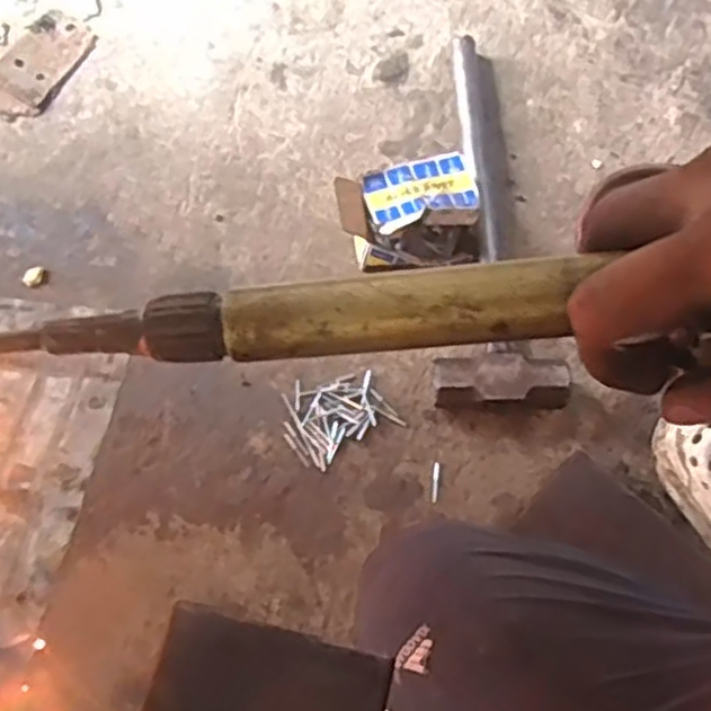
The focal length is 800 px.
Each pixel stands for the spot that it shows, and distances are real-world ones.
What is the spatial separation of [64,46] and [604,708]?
972 millimetres

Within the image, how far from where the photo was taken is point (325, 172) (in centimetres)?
98.6

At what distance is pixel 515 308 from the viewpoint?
0.886 ft

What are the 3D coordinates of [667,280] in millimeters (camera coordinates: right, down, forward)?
(88, -21, 228)

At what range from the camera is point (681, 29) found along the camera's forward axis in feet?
3.467

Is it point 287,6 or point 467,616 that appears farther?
point 287,6

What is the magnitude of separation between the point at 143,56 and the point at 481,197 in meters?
0.479

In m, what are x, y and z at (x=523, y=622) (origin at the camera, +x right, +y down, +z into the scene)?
(0.104, 0.167, 0.489)

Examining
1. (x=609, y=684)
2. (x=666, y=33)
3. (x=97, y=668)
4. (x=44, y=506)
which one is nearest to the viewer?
(x=44, y=506)

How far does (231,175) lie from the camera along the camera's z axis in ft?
3.235

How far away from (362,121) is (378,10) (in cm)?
16.6

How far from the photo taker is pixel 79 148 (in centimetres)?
99.4

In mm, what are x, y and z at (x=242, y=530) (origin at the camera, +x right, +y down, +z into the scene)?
(-121, 188, 846)

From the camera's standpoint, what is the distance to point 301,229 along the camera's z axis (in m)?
0.955

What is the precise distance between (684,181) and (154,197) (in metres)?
0.814

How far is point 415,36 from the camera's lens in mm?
1051

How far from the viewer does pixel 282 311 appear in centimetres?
28.1

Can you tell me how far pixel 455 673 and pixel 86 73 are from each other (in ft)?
2.842

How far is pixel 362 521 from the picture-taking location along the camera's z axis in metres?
0.849

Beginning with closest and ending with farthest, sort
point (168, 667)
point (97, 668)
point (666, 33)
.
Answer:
1. point (168, 667)
2. point (97, 668)
3. point (666, 33)

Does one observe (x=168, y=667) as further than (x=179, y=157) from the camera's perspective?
No

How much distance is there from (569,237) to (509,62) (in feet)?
0.807

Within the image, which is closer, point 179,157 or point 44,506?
point 44,506
